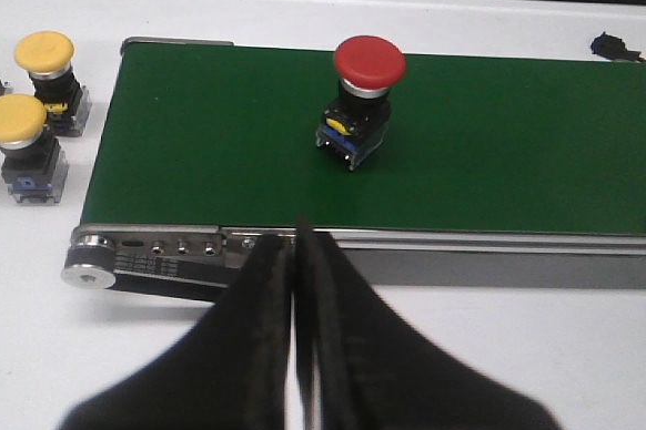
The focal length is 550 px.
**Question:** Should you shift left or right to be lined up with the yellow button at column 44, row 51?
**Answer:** Left

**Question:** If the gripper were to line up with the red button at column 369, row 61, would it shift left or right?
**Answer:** Right

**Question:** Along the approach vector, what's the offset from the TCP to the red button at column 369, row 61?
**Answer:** 7.8 in

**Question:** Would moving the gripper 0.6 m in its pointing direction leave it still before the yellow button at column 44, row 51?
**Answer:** Nope

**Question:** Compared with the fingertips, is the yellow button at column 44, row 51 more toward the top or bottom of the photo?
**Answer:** Top

